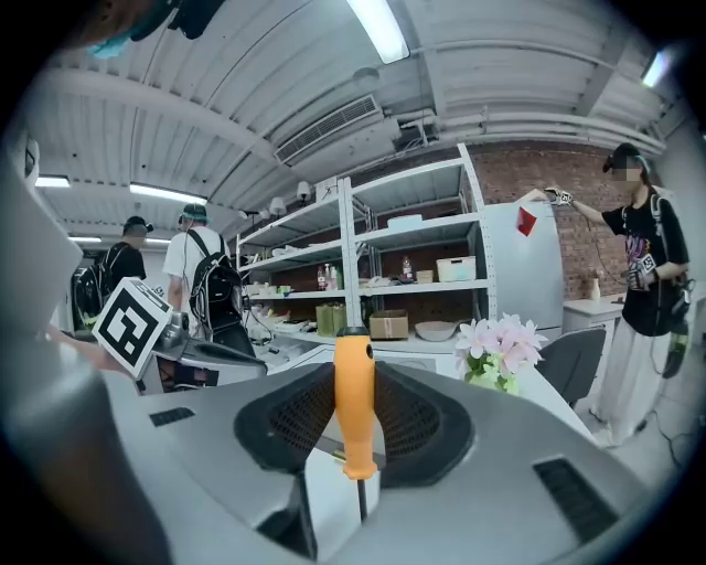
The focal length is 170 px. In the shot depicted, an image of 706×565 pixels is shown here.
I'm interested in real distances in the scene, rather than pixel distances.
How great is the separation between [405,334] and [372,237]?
2.464 ft

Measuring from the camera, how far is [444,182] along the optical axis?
3.843 ft

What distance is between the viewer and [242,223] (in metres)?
3.200

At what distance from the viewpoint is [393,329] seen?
116.2 cm

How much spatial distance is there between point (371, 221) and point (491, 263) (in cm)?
128.0

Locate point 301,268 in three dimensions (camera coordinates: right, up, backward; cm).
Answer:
(-77.5, 21.2, -239.1)

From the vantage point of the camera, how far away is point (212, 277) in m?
0.739

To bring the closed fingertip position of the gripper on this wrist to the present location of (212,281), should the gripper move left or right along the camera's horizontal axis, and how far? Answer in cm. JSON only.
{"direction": "left", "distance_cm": 77.9}

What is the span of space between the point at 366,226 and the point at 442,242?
0.823 metres

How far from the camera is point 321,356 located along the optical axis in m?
0.620

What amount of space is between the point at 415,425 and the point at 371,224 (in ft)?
6.157

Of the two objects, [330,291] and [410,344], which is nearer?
[410,344]

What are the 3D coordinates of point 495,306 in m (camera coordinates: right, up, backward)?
(0.848, -0.139, -0.820)

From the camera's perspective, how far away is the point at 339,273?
155.1cm

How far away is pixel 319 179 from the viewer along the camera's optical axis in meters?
2.037

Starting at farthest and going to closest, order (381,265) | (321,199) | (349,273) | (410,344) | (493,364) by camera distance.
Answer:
1. (381,265)
2. (321,199)
3. (349,273)
4. (410,344)
5. (493,364)

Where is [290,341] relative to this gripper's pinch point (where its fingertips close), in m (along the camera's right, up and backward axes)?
(-0.708, -0.605, -1.648)

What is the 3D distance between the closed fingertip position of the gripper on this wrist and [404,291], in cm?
106.6

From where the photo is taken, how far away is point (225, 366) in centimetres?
14.2

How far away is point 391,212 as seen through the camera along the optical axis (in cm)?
172.7

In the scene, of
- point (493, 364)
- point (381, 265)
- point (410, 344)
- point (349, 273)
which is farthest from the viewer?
point (381, 265)

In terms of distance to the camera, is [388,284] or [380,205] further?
[380,205]

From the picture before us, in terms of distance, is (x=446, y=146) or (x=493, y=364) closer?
(x=493, y=364)

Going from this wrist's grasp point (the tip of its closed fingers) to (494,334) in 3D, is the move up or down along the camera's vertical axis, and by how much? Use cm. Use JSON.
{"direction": "down", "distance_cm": 3.4}

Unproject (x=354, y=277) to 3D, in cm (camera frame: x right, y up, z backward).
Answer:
(0.3, 4.3, -128.6)

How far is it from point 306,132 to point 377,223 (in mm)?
1235

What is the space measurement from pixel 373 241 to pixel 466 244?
91.1cm
